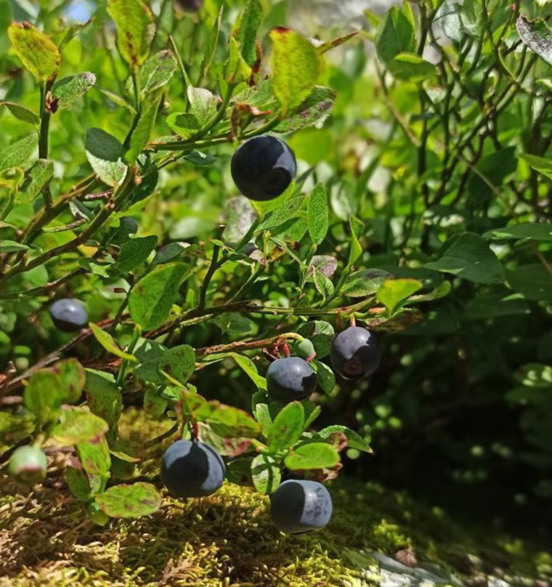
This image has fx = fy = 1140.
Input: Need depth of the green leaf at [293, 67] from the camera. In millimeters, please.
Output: 152 mm.
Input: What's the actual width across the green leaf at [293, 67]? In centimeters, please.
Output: 0.6 cm.
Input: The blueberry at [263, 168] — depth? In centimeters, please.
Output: 16.5 cm.
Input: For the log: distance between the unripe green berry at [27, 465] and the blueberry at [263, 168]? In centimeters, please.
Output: 5.4 cm.
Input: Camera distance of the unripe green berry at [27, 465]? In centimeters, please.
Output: 14.9 cm.
